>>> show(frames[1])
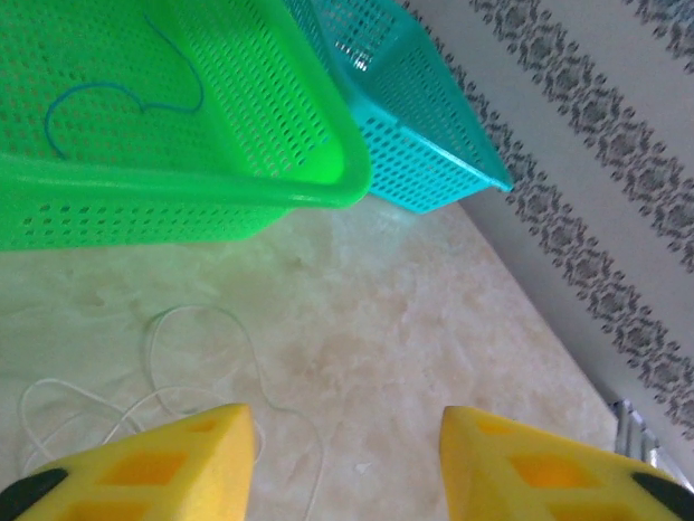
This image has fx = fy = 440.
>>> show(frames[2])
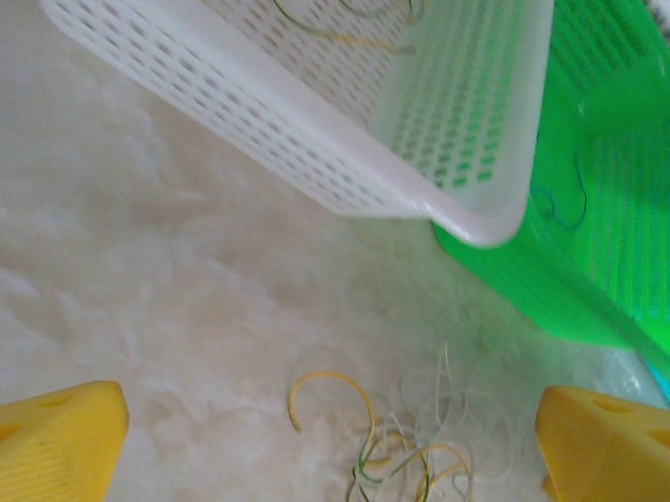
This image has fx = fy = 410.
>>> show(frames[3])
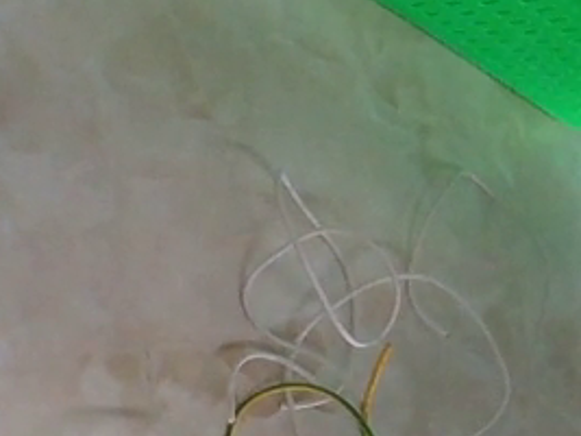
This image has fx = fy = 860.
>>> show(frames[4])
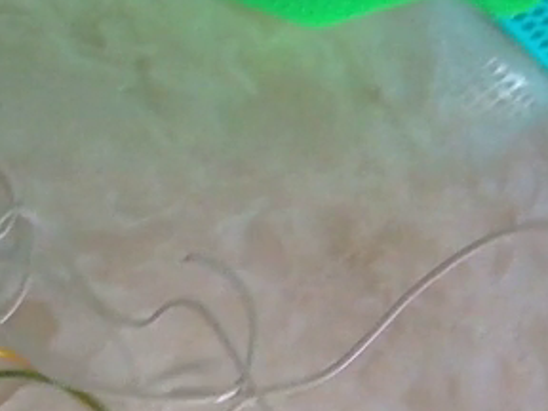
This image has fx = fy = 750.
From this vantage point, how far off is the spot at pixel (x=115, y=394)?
0.220 metres.
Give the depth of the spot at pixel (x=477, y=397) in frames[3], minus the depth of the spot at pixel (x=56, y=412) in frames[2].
0.231 metres.
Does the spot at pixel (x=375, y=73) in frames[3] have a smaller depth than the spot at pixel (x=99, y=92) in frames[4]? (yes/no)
No.
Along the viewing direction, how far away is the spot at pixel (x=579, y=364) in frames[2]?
0.396 metres.
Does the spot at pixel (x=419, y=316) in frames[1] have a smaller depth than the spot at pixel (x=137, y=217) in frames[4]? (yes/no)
No.
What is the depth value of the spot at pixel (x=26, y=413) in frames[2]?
0.075 metres.
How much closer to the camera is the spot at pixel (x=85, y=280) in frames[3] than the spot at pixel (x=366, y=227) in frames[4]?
0.113 metres.
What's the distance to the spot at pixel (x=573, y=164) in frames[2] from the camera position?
0.461 metres.
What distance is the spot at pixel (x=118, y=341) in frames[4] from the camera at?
0.225 metres.
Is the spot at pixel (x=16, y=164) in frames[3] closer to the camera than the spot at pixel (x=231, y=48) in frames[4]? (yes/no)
Yes.
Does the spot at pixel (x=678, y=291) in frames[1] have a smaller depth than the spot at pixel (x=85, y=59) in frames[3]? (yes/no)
No.
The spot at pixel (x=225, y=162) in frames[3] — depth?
0.247 metres.
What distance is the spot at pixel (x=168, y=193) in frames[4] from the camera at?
0.254 metres.
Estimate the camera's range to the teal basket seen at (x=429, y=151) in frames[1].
0.403 metres.
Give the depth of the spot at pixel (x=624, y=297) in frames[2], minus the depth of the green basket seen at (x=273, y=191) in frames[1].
0.160 metres.
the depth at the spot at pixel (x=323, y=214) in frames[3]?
0.270 metres.
